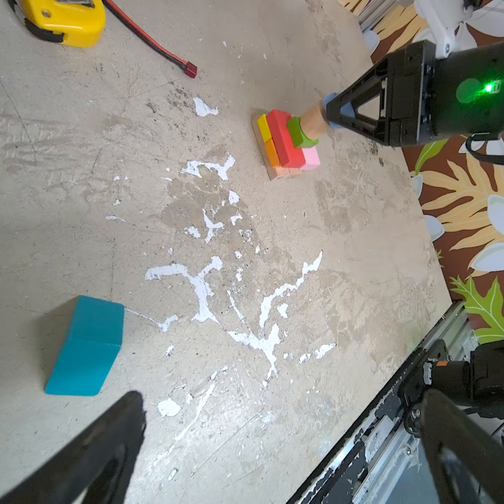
Operator: Say the move that gets the fingers lined up with the plain wood cylinder. Measure in cm. A rough figure will do. Count right and up as positive.
Robot: (3, 7)
Operator: Measured only along the gripper's pointing direction, how far away from the fingertips is the teal block? Measure in cm. A rough figure will do.
Robot: 7
Operator: Lining up with the tower — what's the left/right and up/down move for the gripper? Measure in cm. A rough figure will do. Count right and up as positive.
Robot: (1, 4)
Operator: In image terms, is the teal block left of the end effector? Reply YES or NO.
Robot: YES
